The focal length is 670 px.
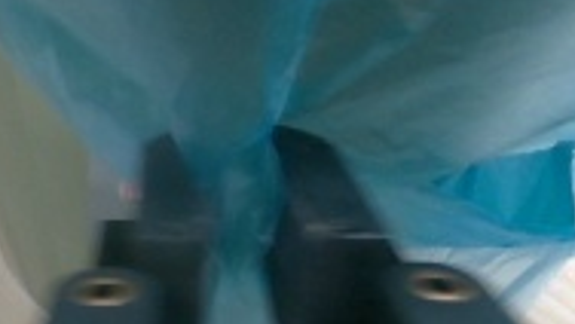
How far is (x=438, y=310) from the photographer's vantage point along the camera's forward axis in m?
0.070

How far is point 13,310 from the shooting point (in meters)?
0.235

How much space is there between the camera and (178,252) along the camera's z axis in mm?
73

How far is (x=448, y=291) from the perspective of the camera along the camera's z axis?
0.074m
